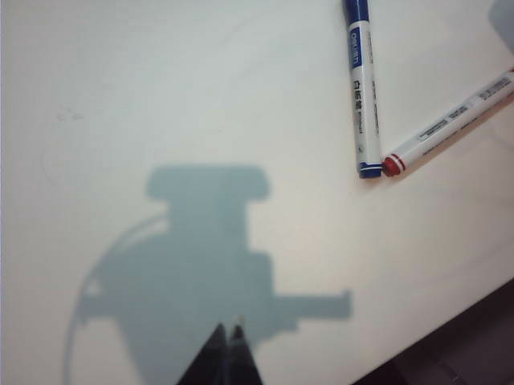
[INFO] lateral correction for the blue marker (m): right 0.078
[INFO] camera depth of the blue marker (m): 0.265
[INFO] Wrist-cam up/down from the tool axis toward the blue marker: up
